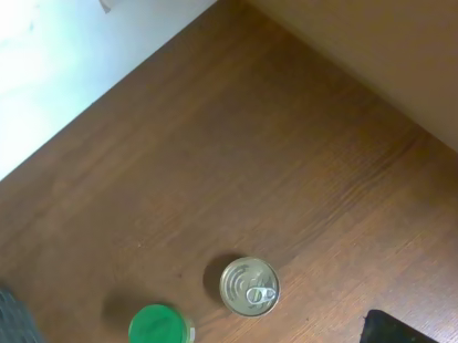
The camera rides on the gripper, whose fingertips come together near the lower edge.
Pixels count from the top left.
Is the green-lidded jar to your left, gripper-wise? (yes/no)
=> Yes
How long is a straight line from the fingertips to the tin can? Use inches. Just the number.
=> 15.0
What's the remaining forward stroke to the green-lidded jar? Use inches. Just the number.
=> 9.4
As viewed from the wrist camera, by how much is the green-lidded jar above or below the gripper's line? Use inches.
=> 9.6 down
